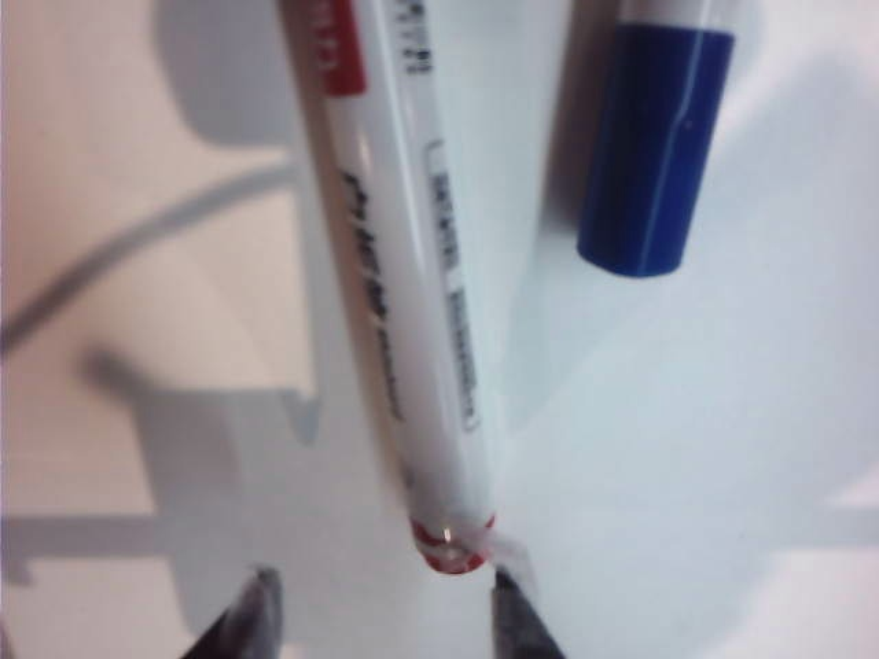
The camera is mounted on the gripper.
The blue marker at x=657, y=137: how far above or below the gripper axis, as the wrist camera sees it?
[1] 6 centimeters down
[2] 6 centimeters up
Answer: 2
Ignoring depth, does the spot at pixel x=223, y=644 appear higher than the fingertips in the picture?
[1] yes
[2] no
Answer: 2
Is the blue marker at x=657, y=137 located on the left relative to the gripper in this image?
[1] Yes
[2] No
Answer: 2
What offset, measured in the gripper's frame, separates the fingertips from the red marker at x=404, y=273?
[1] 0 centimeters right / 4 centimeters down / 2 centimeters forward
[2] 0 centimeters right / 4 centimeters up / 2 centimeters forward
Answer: 2
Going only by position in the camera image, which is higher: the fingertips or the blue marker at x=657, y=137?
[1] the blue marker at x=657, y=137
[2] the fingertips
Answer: 1
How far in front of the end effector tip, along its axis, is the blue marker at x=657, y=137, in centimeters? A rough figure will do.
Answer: 2 centimeters
